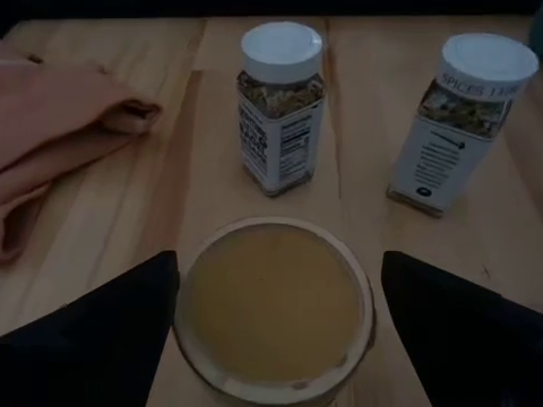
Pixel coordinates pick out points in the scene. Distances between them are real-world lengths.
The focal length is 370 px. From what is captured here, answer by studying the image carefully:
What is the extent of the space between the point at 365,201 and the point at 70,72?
0.905ft

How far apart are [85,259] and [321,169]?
7.20 inches

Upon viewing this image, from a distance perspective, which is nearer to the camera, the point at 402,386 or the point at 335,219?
the point at 402,386

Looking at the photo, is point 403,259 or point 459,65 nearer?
point 403,259

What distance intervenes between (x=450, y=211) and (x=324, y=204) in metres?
0.09

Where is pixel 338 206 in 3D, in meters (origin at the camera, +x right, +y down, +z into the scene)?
(0.048, 0.002, 0.266)

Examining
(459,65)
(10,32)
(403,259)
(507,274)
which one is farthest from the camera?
(10,32)

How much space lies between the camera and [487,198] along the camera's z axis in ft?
0.89

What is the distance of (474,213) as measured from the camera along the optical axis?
263mm

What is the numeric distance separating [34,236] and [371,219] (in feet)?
0.78

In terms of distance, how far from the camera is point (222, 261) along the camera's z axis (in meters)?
0.10

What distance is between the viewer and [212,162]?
0.960 feet

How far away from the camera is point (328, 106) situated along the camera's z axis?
33.6 cm

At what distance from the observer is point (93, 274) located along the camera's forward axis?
0.761 feet

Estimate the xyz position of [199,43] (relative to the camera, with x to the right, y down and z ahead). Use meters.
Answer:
(-0.081, -0.179, 0.406)

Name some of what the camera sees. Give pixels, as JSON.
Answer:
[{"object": "tan-lidded jar", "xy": [274, 304]}]

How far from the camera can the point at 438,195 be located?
0.802ft

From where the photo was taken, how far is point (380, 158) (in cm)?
29.5
